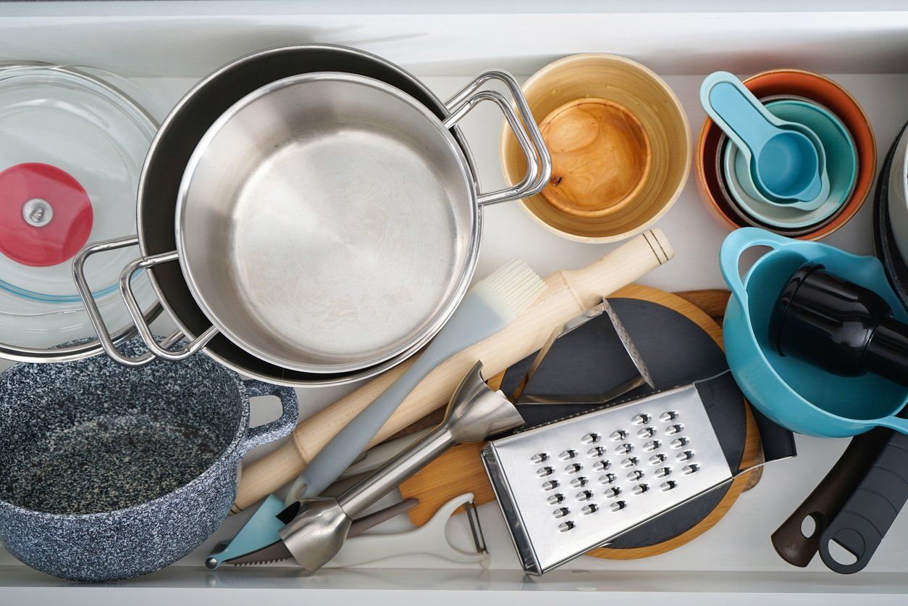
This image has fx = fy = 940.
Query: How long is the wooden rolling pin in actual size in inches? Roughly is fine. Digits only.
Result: 15
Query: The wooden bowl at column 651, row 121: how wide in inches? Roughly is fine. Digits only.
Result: 6
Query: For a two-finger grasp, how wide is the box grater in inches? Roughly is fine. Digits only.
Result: 4
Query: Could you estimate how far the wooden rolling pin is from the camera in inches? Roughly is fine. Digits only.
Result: 28
